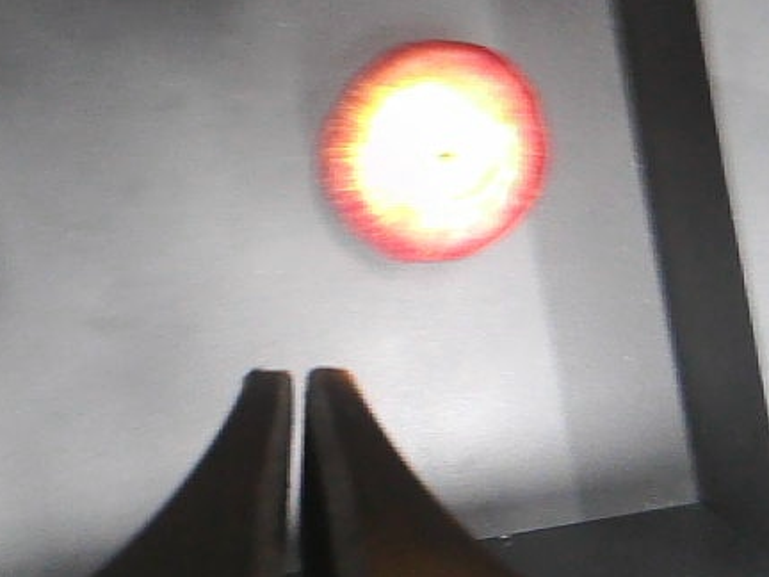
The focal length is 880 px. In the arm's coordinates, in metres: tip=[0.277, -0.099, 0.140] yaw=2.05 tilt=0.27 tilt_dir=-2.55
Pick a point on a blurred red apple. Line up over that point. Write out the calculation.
Blurred red apple: at (435, 146)
Spot straight below the gripper: (317, 233)
Gap right in the image ~ 0.038 m
Gap up in the image ~ 0.038 m
Image right, in the arm's axes = (cos(yaw), sin(yaw)) = (cos(2.05), sin(2.05)) = (-0.461, 0.887)
Image up, in the arm's axes = (-sin(yaw), cos(yaw)) = (-0.887, -0.461)
Move = gap right * image right + gap up * image up = 0.038 * (-0.461, 0.887) + 0.038 * (-0.887, -0.461) = (-0.051, 0.016) m
Goal = tip + move = (0.277, -0.099) + (-0.051, 0.016) = (0.226, -0.083) m
Distance to move = sqrt((-0.051)**2 + 0.016**2) = 0.053 m
Lined up to begin with (within 0.02 m)? 0.053 >= 0.02, so no
